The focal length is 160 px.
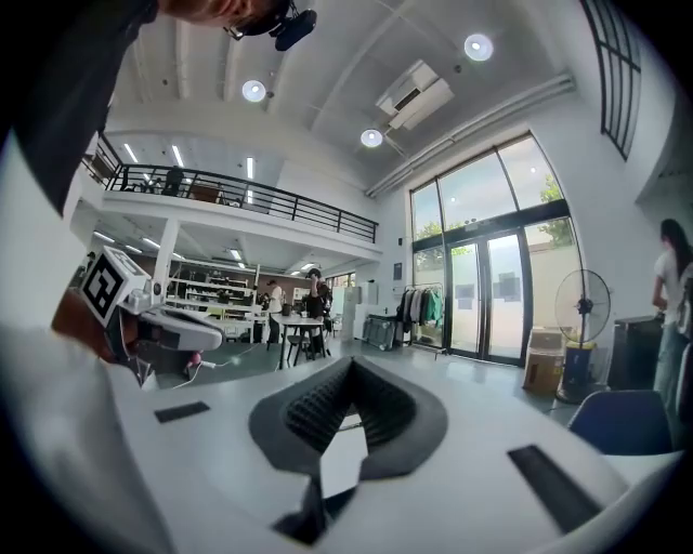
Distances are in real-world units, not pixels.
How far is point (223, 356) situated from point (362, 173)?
6417 millimetres

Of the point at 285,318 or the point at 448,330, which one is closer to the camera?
the point at 285,318

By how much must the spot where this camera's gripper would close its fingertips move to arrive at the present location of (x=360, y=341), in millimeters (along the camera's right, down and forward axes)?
(218, 1825, 4242)

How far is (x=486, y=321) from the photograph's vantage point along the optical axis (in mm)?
2596

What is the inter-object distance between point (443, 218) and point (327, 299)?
3.42 metres

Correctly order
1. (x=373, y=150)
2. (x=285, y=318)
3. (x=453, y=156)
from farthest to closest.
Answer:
(x=373, y=150)
(x=453, y=156)
(x=285, y=318)

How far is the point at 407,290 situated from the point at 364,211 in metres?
3.15

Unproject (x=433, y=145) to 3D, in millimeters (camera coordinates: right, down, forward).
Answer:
(2028, -3225, 3201)

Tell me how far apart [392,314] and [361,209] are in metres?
3.54

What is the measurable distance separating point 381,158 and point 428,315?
17.372ft

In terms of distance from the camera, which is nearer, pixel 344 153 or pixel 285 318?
pixel 285 318

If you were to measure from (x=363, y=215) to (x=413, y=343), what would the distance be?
4.24m

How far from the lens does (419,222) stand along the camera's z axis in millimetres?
4376

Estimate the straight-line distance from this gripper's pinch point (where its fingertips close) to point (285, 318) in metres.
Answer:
2.61

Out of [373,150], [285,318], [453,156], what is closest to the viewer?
[285,318]

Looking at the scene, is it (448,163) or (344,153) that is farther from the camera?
(344,153)

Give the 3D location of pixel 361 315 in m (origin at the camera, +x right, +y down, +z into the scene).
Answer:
(0.258, 1.232, 4.765)

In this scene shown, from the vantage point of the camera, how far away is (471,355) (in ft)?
8.85

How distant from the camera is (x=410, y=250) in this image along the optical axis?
434.8cm

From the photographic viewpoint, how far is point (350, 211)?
506.8 cm

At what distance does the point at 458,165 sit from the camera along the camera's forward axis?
334.9 centimetres

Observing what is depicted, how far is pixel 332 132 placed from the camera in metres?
4.13

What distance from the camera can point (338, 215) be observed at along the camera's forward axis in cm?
468.3

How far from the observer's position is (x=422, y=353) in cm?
329.1

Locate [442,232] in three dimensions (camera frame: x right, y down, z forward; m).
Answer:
(2.220, -1.043, 3.673)

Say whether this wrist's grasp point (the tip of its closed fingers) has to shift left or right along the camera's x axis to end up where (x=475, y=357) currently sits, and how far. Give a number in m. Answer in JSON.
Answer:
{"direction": "right", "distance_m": 2.498}

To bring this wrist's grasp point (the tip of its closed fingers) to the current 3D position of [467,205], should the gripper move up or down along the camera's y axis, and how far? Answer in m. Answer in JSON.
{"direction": "up", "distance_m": 1.680}
